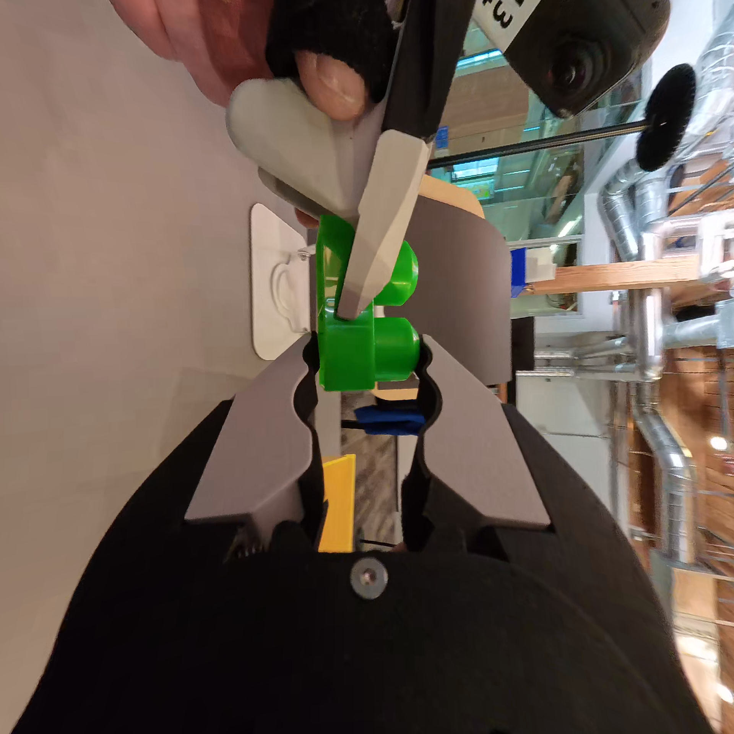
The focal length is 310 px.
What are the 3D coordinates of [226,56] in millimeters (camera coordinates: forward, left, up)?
(106, 49, 107)

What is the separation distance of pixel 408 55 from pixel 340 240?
2.01 inches

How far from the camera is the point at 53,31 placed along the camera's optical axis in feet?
0.719

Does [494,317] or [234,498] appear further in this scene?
[494,317]

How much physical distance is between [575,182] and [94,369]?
18.122ft

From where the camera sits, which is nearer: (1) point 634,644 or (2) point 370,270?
(1) point 634,644

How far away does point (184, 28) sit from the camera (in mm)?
102

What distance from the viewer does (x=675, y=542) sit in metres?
2.584

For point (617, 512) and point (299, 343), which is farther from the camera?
point (617, 512)

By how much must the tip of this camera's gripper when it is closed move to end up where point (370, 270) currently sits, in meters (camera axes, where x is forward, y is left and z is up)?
(-0.054, -0.001, 0.016)

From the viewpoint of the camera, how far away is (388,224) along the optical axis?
0.305 ft

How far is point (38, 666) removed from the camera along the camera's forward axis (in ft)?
0.693

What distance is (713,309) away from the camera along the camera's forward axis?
9.223 feet

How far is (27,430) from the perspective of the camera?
0.207m

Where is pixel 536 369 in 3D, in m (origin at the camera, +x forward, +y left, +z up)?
(4.237, -2.338, -0.029)

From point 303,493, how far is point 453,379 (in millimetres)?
59

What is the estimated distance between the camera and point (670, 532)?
8.613 ft

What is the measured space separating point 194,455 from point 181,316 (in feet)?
0.983

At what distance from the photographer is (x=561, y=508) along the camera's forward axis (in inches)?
2.53

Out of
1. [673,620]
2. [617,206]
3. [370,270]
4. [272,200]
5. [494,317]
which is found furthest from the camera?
[617,206]

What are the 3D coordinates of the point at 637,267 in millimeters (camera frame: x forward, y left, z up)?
(2401, -2106, 773)

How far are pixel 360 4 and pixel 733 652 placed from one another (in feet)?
17.169

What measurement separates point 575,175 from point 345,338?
555.3cm

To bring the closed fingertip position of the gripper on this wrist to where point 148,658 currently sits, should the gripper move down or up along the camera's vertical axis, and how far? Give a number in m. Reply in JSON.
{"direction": "down", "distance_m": 0.054}

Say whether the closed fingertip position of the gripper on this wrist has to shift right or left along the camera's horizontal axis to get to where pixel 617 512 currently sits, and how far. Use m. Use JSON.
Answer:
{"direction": "right", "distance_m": 3.160}

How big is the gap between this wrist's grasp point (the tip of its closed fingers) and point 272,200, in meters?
0.438

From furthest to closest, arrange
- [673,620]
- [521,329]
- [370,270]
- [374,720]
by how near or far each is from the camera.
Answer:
[673,620], [521,329], [370,270], [374,720]
